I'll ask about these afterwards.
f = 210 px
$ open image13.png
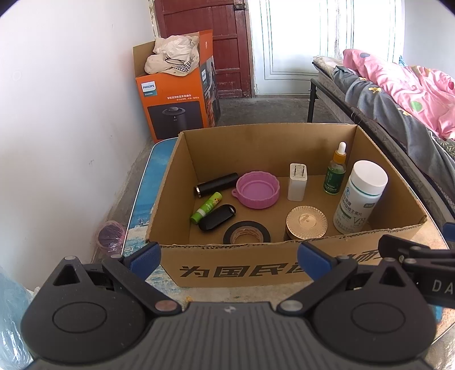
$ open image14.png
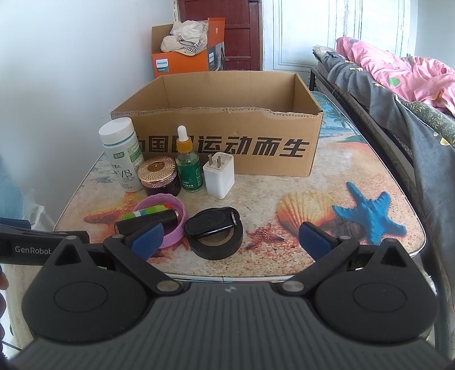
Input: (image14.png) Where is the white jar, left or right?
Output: left
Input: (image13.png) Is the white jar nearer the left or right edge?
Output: right
